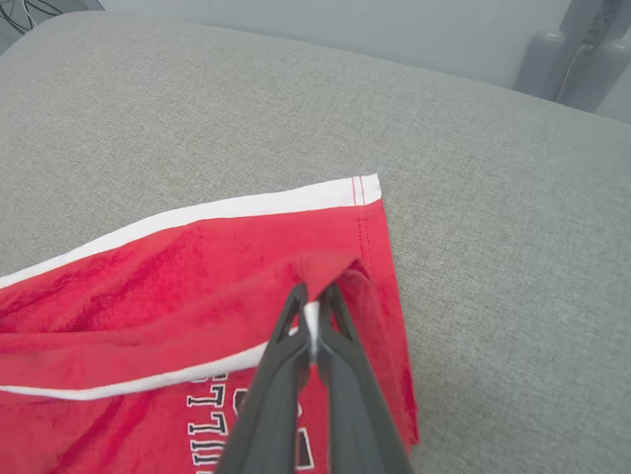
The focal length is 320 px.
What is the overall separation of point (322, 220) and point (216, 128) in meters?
0.126

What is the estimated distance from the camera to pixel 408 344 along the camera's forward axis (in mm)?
156

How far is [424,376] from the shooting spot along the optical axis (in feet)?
0.486

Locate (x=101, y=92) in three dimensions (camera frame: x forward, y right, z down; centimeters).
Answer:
(32.0, -20.9, -14.1)

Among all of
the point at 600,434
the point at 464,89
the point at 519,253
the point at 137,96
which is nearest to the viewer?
the point at 600,434

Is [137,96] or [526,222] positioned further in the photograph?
[137,96]

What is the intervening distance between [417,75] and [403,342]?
0.641ft

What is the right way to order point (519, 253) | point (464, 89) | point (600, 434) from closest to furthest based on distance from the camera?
1. point (600, 434)
2. point (519, 253)
3. point (464, 89)

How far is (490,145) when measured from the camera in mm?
202

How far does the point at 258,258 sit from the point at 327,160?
0.265ft

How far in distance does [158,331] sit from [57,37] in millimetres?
459

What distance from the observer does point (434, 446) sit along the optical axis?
0.442 feet

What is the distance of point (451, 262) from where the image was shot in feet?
0.559

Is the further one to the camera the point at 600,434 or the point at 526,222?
the point at 526,222

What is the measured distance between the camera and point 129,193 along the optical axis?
0.801 feet

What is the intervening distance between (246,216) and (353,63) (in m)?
0.159

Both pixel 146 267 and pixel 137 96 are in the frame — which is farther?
pixel 137 96

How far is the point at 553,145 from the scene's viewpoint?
0.196 meters

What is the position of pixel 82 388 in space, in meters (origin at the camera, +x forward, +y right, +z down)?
(0.157, -0.121, 0.078)

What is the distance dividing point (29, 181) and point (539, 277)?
0.393 metres

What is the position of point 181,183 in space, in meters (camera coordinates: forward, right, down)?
(0.236, -0.096, -0.038)

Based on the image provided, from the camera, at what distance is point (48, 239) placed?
24.4 centimetres

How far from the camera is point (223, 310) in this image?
0.167 meters
